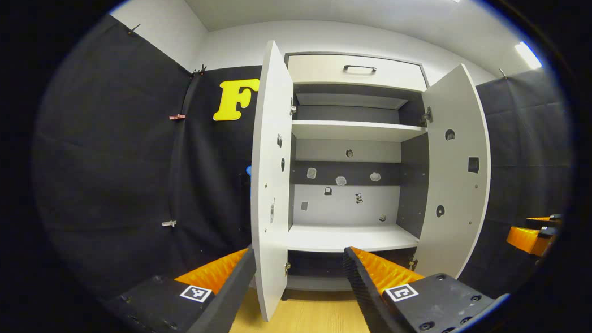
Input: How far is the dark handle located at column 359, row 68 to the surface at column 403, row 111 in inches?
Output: Roughly 11.4 inches
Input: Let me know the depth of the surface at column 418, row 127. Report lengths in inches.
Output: Roughly 17.7 inches
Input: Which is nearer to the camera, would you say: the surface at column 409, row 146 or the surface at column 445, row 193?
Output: The surface at column 445, row 193
